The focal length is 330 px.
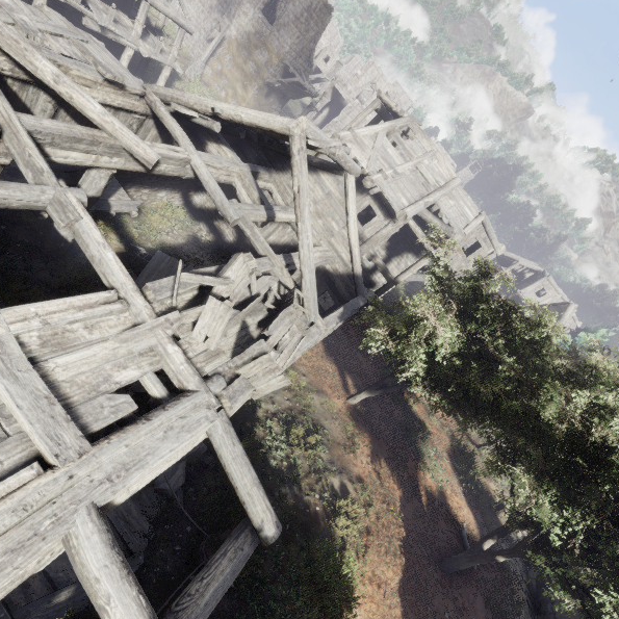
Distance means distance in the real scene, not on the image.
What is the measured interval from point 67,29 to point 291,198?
8192 mm

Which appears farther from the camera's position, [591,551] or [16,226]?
[16,226]

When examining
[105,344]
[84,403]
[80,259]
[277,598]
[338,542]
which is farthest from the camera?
[80,259]

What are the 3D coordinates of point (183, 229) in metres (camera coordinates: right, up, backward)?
(-5.97, 3.84, -15.96)

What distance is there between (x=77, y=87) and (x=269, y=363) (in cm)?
735

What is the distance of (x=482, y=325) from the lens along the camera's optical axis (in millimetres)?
10242

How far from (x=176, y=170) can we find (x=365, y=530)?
38.5 feet

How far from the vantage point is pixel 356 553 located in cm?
879

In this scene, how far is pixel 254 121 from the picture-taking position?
9041 mm

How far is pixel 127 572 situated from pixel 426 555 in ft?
30.8

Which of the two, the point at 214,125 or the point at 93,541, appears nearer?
the point at 93,541

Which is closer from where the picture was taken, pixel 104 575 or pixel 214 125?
pixel 104 575

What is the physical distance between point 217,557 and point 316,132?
32.6 feet

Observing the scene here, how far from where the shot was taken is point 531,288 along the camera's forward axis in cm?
3370

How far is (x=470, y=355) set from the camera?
35.1ft

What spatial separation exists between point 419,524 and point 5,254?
1504 centimetres

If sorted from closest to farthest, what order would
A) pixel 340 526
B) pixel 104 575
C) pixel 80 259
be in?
pixel 104 575, pixel 340 526, pixel 80 259

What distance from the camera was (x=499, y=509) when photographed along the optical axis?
1530 centimetres

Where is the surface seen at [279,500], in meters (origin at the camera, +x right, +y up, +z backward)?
(-0.78, -5.01, -8.81)

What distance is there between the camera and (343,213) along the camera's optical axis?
13.5 m

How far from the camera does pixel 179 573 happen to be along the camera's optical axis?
6.70 meters

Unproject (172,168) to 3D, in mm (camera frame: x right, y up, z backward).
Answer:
(-3970, 4120, -9717)

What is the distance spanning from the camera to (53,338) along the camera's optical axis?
485cm
